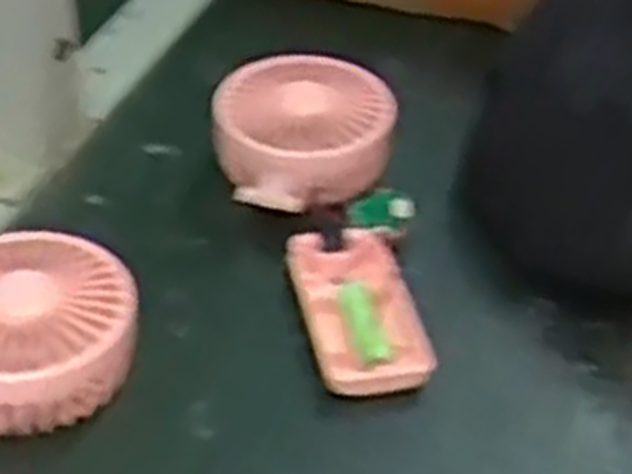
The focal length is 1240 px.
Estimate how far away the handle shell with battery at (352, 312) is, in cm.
55.9
